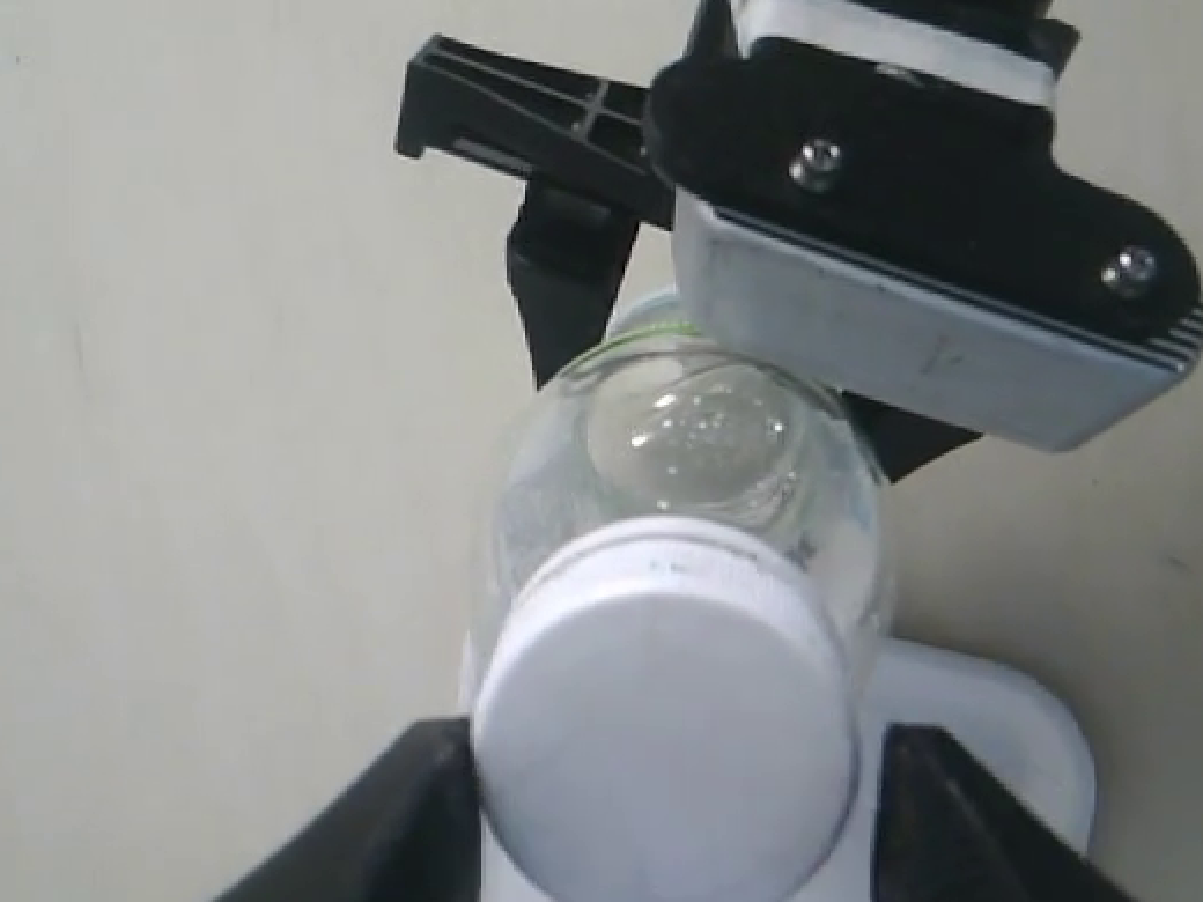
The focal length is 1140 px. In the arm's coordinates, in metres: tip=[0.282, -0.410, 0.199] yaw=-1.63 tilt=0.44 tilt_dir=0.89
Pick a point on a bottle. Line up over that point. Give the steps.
Bottle: at (685, 611)
Spot straight below the gripper: (694, 808)
Gap right in the picture ≈ 0.003 m
Gap up in the picture ≈ 0.023 m
Picture right, in the arm's axes = (cos(yaw), sin(yaw)) = (cos(-1.63), sin(-1.63)) = (-0.059, -0.998)
Picture up, in the arm's axes = (-sin(yaw), cos(yaw)) = (0.998, -0.059)
Move = gap right × picture right + gap up × picture up = 0.003 × (-0.059, -0.998) + 0.023 × (0.998, -0.059) = (0.023, -0.004) m
Target = tip + move = (0.282, -0.410) + (0.023, -0.004) = (0.305, -0.414) m
Distance to move = √(0.023² + (-0.004)²) = 0.023 m
Lined up before the move (within 0.02 m)? 0.023 ≥ 0.02, so no
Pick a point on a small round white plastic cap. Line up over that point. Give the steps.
Small round white plastic cap: at (665, 734)
Spot straight below the gripper: (694, 808)
Gap right in the picture ≈ 0.000 m
Gap up in the picture ≈ 0.011 m
Picture right, in the arm's axes = (cos(yaw), sin(yaw)) = (cos(-1.63), sin(-1.63)) = (-0.059, -0.998)
Picture up, in the arm's axes = (-sin(yaw), cos(yaw)) = (0.998, -0.059)
Move = gap right × picture right + gap up × picture up = 0.000 × (-0.059, -0.998) + 0.011 × (0.998, -0.059) = (0.011, -0.001) m
Target = tip + move = (0.282, -0.410) + (0.011, -0.001) = (0.293, -0.411) m
Distance to move = √(0.011² + (-0.001)²) = 0.011 m
Lined up before the move (within 0.02 m)? 0.011 < 0.02, so yes
